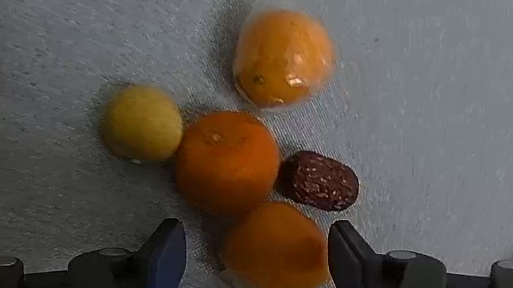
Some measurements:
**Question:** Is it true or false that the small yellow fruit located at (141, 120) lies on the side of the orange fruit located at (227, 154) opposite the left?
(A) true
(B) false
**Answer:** B

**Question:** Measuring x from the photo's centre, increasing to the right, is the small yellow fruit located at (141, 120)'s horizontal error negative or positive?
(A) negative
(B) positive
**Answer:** A

